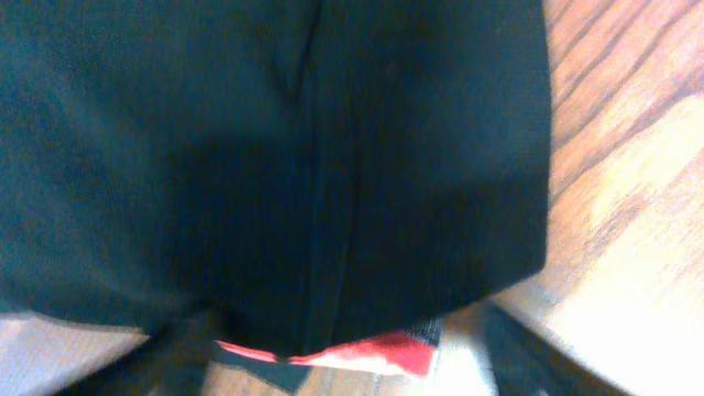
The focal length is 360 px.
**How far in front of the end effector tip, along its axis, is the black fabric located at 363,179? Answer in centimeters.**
2.4

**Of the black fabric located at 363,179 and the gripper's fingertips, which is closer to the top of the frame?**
the black fabric located at 363,179

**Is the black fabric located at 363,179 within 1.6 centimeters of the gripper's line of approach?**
no

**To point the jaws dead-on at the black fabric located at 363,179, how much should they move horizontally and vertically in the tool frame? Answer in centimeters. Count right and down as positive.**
(0.4, -3.3)

